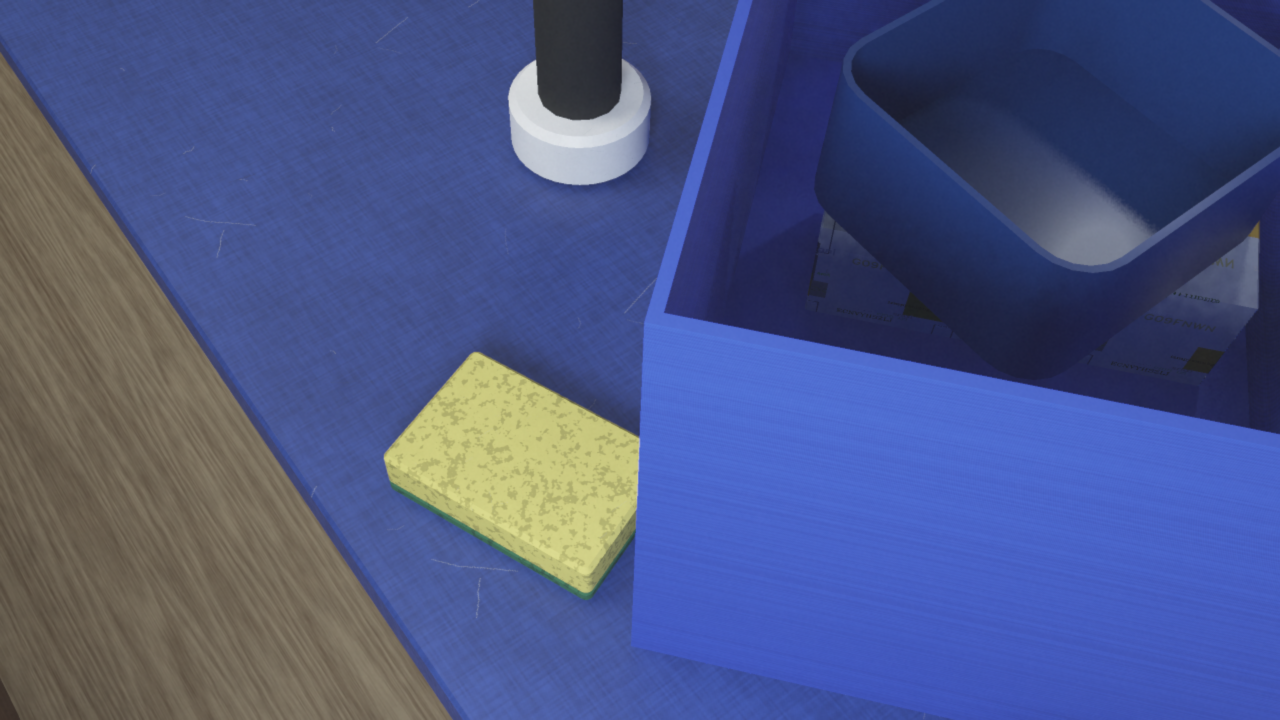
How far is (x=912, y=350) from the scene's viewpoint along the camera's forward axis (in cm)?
64.5

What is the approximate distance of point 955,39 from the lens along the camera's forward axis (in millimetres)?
590

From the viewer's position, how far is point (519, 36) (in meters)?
0.776

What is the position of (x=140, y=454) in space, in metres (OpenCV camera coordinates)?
(-0.634, 0.120, 1.694)

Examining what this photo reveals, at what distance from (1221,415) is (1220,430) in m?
0.291

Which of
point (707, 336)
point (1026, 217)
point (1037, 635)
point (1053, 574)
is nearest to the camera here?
point (707, 336)

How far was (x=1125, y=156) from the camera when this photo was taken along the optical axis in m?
0.608

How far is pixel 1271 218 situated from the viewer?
0.651 metres

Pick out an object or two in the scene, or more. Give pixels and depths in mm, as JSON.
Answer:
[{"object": "sponge", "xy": [523, 473], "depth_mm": 572}]

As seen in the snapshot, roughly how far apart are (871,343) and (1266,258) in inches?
7.71

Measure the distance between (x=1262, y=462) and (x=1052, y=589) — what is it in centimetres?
9.7

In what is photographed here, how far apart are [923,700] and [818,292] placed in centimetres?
20.3

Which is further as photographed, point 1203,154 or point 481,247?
point 481,247

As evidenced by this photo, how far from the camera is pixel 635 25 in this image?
78.4cm

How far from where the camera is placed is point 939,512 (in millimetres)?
420

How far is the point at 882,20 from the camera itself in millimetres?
736

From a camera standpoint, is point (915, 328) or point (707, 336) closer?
point (707, 336)

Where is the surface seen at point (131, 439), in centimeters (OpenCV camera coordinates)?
(-65.0, 10.2, 170.7)
